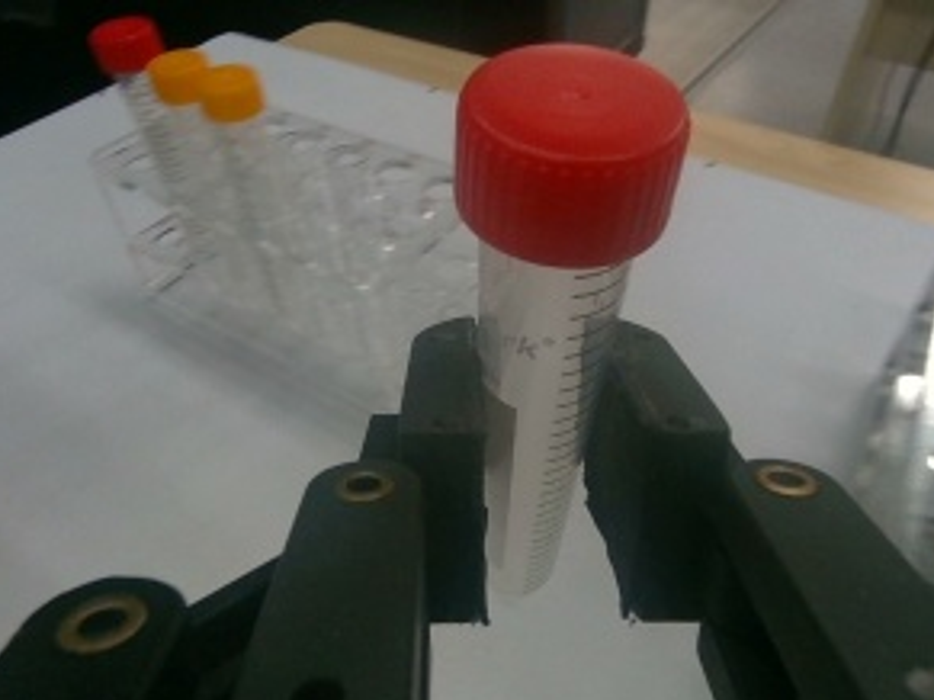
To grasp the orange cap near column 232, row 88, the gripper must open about 1.9 cm.
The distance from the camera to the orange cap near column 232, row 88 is 22.2 cm.
